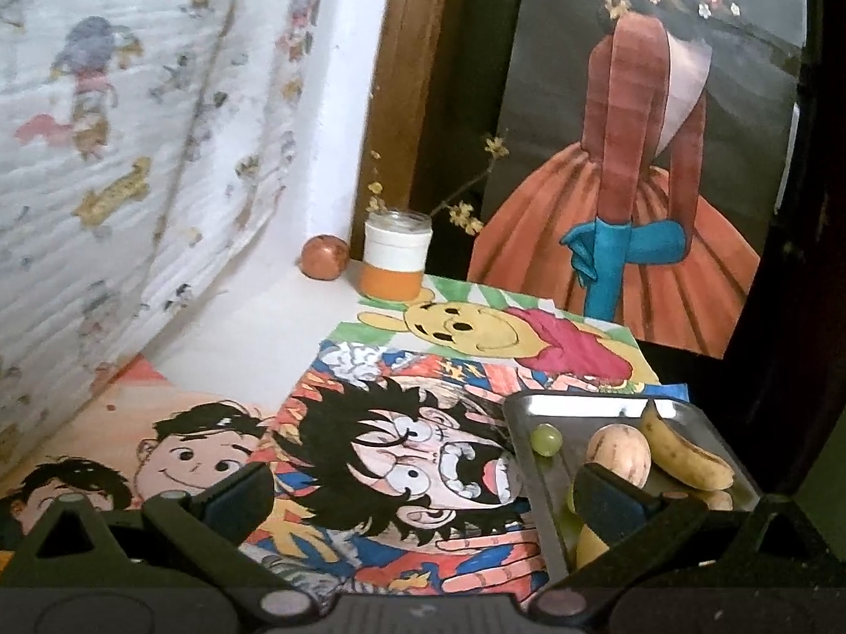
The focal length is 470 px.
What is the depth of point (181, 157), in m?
0.30
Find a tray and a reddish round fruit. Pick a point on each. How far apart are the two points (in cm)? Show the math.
Tray: at (524, 452), depth ≈ 33.8 cm
Reddish round fruit: at (324, 257), depth ≈ 61.0 cm
Gap in the image plane ≈ 28.9 cm
Depth gap = 61.0 - 33.8 = 27.2 cm
Total distance = √(gap in the image plane² + depth gap²) = √(28.9² + 27.2²) = 39.7 cm
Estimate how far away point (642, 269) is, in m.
0.85
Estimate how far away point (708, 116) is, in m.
0.70
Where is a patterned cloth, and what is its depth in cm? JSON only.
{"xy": [70, 135], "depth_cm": 18.4}
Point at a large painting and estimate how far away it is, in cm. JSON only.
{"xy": [641, 135], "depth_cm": 74.4}
